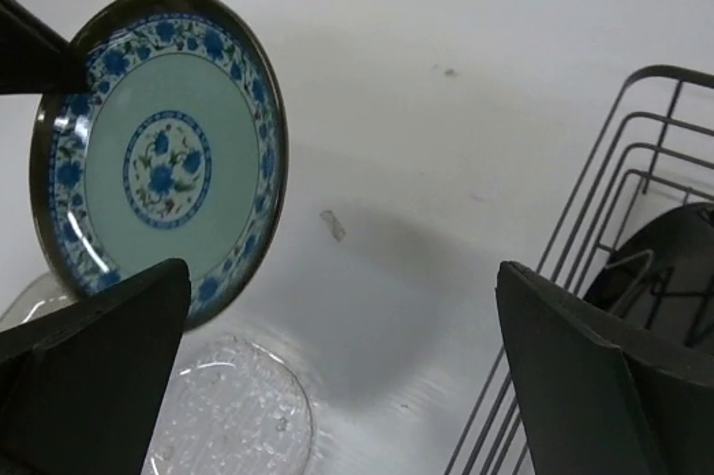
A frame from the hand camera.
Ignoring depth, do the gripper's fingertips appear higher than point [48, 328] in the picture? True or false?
True.

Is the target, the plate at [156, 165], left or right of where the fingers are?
left

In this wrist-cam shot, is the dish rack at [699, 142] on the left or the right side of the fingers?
right

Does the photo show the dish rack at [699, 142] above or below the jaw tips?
Above.

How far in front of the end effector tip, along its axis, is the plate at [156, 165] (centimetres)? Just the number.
9.1

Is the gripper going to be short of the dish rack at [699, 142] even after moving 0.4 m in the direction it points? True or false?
False.

